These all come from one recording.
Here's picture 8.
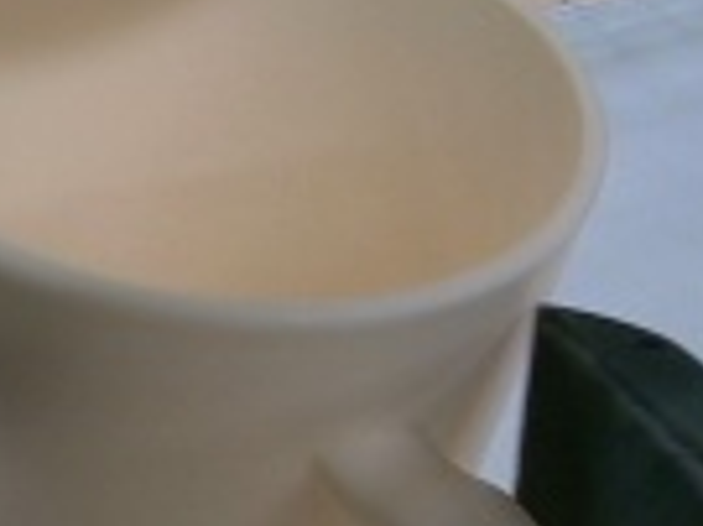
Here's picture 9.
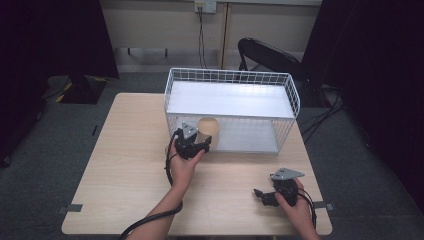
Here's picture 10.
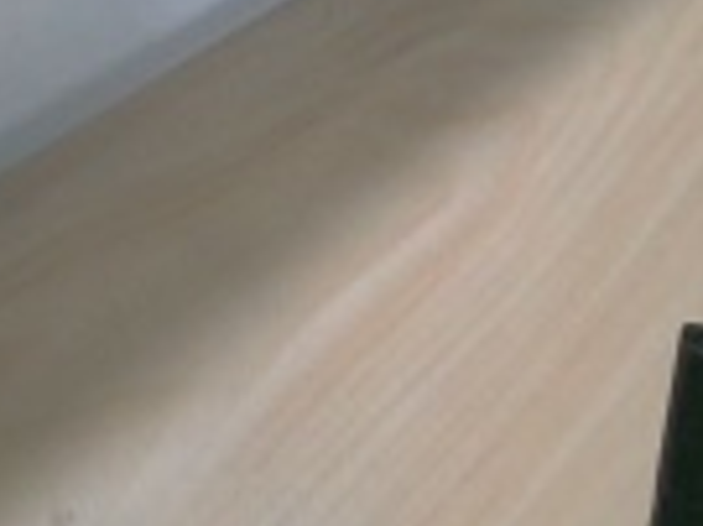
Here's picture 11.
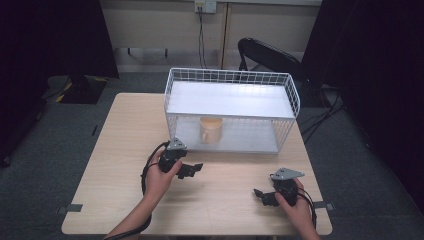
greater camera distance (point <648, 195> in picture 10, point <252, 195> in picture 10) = Point <648, 195> in picture 10.
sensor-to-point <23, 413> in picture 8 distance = 0.089 metres.
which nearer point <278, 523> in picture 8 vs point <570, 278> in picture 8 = Point <278, 523> in picture 8.
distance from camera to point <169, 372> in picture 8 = 0.084 metres.
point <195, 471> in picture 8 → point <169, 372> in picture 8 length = 0.011 metres.
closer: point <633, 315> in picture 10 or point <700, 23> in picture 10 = Point <633, 315> in picture 10.
